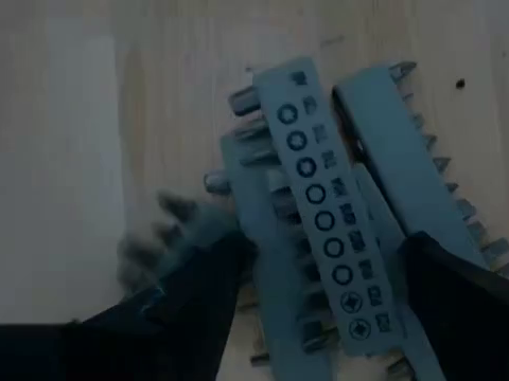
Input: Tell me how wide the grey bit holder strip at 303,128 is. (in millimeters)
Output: Approx. 18 mm
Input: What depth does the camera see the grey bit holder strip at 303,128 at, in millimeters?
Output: Approx. 98 mm
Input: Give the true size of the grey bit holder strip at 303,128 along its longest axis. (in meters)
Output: Approx. 0.088 m
